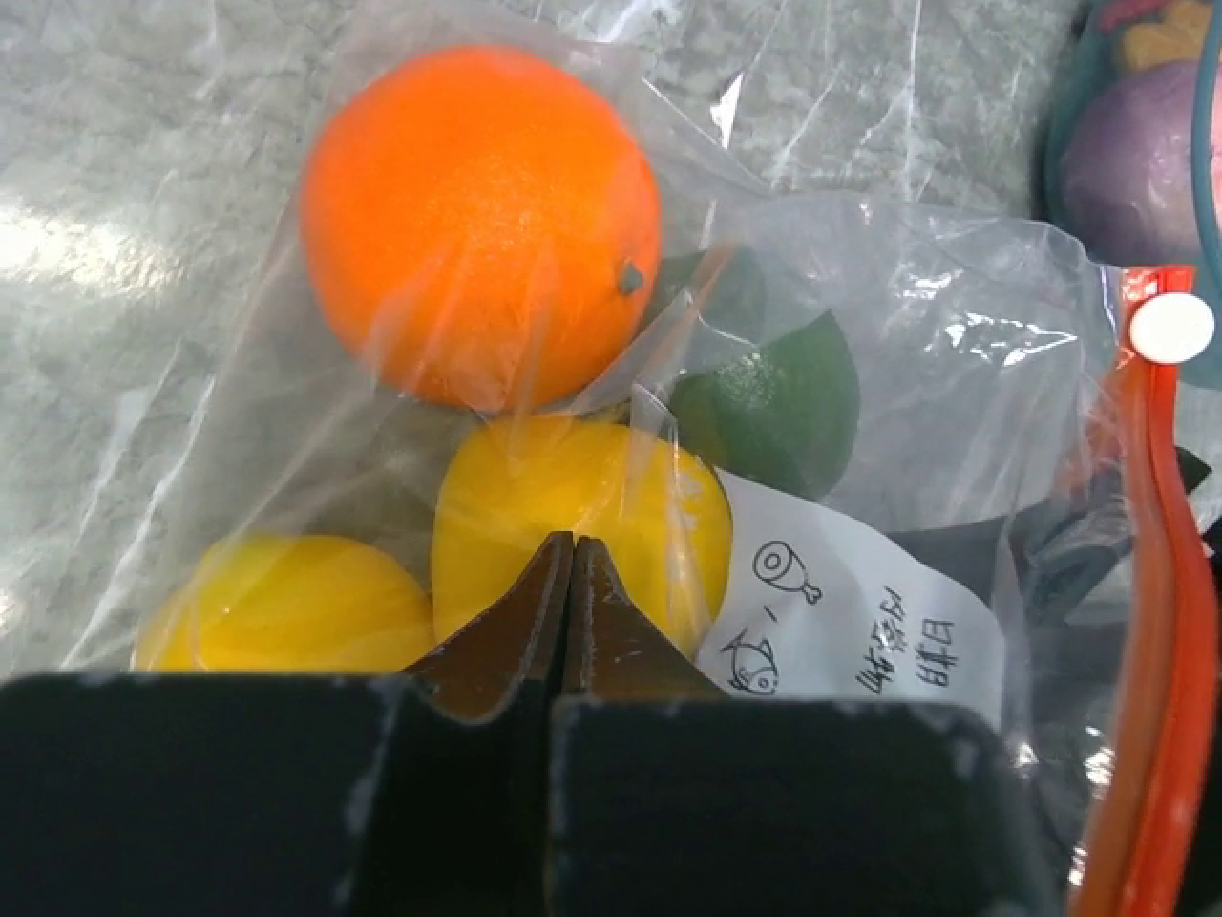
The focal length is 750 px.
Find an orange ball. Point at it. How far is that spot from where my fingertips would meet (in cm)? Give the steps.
Where the fingertips would meet: pixel (578, 552), depth ≈ 14.9 cm
Orange ball: pixel (482, 211), depth ≈ 15.1 cm
Ahead = object depth − fingertip depth = 15.1 − 14.9 = 0.2 cm
Right of the fingertips ≈ -2.0 cm
Down from the fingertips ≈ -6.9 cm
Total distance = √(ahead² + right² + down²) = √(0.2² + (-2.0)² + (-6.9)²) = 7.2 cm
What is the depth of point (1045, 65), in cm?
31.8
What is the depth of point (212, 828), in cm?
3.0
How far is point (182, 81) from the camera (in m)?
0.165
